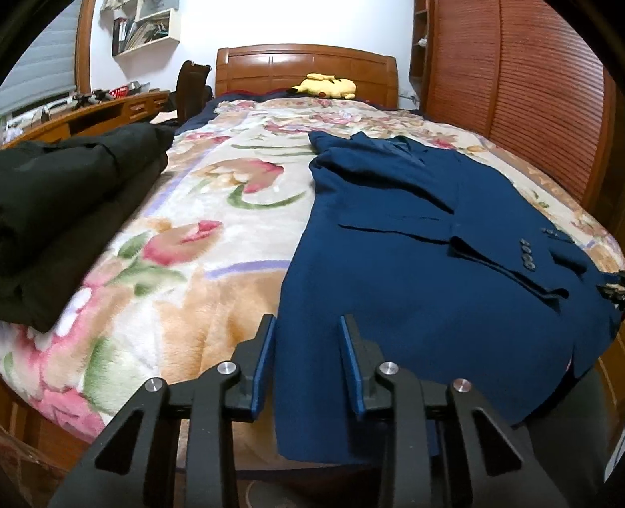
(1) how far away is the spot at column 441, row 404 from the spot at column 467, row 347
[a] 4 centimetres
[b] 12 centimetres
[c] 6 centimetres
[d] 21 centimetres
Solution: c
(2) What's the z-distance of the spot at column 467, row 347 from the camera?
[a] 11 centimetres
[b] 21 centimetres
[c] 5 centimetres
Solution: a
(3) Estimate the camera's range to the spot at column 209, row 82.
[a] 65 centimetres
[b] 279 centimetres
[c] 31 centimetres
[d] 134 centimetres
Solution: d
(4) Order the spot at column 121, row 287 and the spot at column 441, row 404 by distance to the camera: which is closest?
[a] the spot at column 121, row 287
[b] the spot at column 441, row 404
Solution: b
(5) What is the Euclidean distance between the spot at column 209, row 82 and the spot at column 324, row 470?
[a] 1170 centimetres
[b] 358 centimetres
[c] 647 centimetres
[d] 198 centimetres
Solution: d
